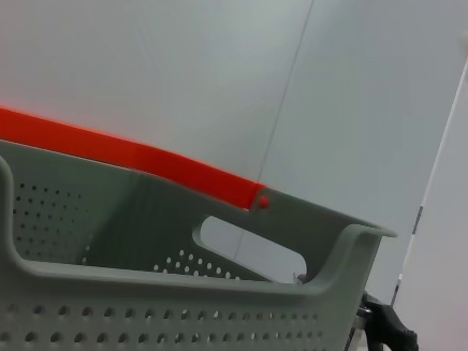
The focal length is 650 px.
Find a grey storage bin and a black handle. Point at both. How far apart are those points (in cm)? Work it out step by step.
Grey storage bin: at (11, 261), depth ~ 21.7 cm
Black handle: at (385, 330), depth ~ 54.9 cm
Offset across the image ~ 25.3 cm
Depth offset = 54.9 - 21.7 = 33.2 cm
Distance = sqrt(offset across the image**2 + depth offset**2) = sqrt(25.3**2 + 33.2**2) = 41.7 cm
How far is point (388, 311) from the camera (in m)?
0.560
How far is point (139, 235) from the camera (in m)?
0.547
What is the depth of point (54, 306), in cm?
23.7
